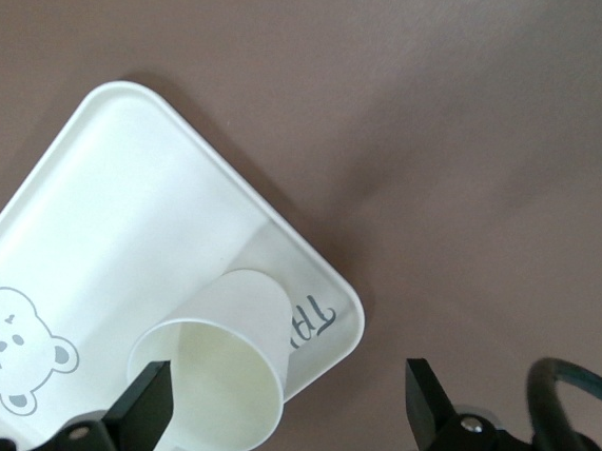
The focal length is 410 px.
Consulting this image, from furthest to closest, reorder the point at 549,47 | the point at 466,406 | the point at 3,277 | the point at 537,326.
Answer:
the point at 3,277 > the point at 466,406 > the point at 537,326 > the point at 549,47

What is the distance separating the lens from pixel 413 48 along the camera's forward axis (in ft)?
0.715

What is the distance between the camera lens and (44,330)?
309 mm

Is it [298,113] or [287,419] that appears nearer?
[298,113]

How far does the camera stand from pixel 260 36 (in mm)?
230

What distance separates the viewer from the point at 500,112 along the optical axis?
21.9cm

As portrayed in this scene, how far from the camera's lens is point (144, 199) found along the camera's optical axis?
265 mm

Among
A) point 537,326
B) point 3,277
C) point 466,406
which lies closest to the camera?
point 537,326

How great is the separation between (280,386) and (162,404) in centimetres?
6.2

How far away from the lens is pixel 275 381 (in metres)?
0.192

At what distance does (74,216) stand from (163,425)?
0.606 ft

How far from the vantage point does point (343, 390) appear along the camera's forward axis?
28.7 cm

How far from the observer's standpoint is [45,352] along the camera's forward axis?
0.315 m

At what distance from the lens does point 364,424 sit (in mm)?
293

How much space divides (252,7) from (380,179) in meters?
0.121

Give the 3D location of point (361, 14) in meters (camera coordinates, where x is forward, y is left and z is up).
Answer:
(0.218, -0.033, 0.115)

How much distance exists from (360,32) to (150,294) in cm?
21.5

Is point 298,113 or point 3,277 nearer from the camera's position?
point 298,113

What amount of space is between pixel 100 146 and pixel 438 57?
0.209 m

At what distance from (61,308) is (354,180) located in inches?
9.07

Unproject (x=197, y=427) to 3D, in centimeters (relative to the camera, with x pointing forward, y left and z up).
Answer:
(20.9, 5.2, -10.2)

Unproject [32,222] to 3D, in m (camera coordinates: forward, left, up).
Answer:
(0.284, 0.184, 0.002)

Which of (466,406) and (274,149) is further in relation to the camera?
(466,406)
